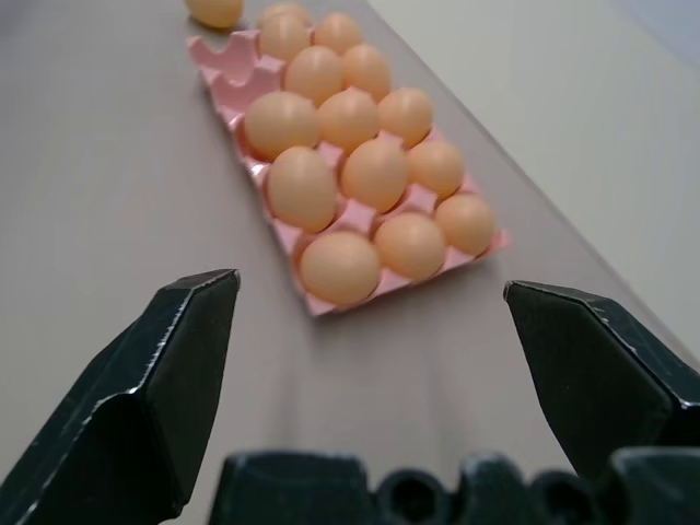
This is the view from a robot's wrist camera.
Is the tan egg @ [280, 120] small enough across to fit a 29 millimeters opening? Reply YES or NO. NO
